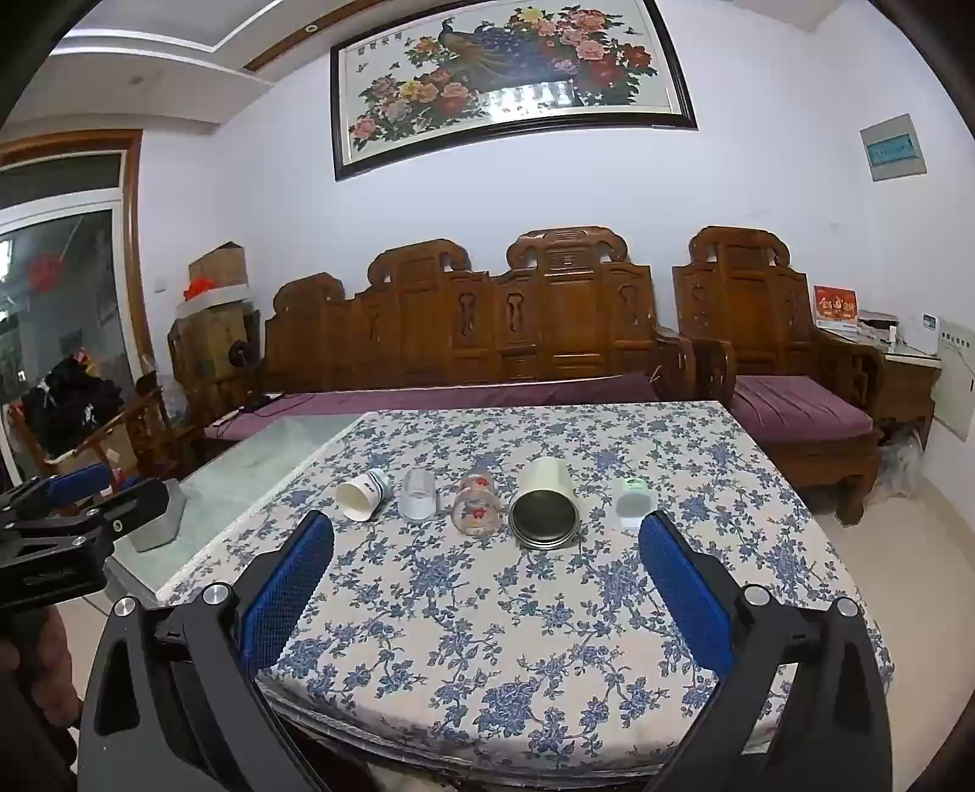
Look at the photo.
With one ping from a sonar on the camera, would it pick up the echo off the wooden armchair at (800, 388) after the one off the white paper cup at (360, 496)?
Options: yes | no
yes
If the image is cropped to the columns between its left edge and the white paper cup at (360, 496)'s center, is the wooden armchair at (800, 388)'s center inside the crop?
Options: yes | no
no
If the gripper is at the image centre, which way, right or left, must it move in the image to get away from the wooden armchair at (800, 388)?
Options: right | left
left
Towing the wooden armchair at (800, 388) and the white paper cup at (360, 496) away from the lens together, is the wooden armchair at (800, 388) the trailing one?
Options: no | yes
no
